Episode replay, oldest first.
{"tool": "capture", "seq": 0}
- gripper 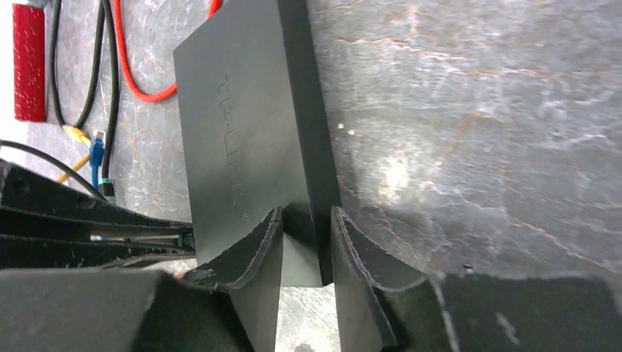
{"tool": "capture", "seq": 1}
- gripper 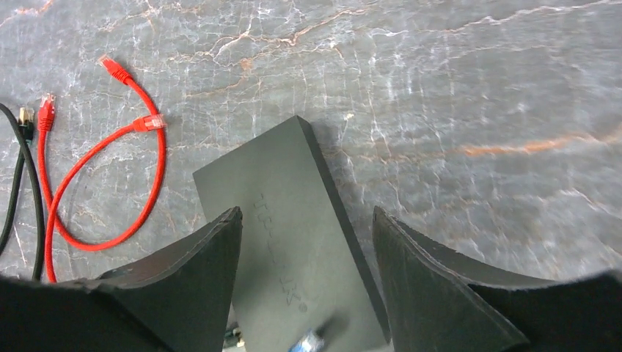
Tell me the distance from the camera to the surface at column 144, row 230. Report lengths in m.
0.301 metres
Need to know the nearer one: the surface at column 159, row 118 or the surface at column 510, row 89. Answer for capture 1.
the surface at column 510, row 89
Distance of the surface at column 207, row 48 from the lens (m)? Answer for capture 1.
0.289 metres
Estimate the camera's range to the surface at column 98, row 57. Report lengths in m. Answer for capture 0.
0.371 metres
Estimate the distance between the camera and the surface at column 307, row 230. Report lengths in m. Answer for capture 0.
0.143 metres
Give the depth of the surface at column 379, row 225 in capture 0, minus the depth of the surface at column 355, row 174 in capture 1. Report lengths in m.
-0.080 metres
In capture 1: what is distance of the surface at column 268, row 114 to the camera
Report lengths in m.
0.259 metres
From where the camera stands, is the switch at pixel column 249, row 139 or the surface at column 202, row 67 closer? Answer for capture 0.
the switch at pixel column 249, row 139
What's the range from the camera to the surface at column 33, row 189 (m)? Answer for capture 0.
0.154 metres
